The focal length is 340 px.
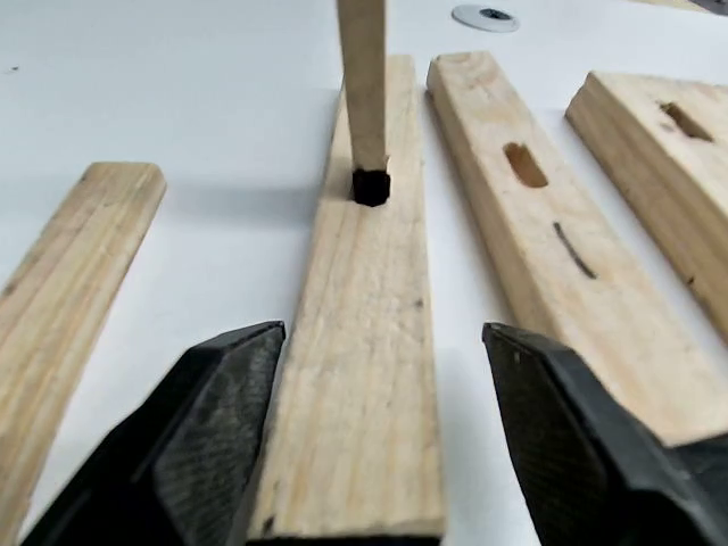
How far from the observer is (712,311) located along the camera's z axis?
0.132 meters

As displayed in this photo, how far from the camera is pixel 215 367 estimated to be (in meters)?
0.064

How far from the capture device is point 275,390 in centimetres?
9.3

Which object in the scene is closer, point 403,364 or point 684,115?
point 403,364

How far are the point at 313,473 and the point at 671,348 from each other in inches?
4.00

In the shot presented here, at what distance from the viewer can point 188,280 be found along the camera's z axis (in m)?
0.120

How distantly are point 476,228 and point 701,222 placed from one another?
8.7 centimetres

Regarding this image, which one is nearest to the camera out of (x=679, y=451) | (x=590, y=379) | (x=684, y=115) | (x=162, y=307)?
(x=590, y=379)

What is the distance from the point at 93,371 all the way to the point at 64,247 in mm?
45

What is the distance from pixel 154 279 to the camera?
11.9 centimetres

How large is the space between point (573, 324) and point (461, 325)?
33 millimetres

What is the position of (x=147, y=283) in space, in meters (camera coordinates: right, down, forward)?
(-0.078, -0.006, 0.118)

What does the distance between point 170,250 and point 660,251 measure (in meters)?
0.203

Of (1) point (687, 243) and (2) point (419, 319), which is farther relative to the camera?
(1) point (687, 243)

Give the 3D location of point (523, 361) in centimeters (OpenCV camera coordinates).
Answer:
(3.1, 1.3, 7.2)

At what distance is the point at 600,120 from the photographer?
0.610 feet

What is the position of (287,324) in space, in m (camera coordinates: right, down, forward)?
(-0.029, 0.008, 0.113)

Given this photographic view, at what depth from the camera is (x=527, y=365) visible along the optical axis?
0.071 metres

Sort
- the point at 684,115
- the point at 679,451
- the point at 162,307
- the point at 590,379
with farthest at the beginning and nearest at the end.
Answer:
the point at 684,115, the point at 162,307, the point at 679,451, the point at 590,379

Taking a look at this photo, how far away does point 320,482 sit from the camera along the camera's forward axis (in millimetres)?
71

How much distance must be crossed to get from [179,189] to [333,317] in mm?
104

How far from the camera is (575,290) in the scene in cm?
10.6

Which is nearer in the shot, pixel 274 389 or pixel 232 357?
pixel 232 357
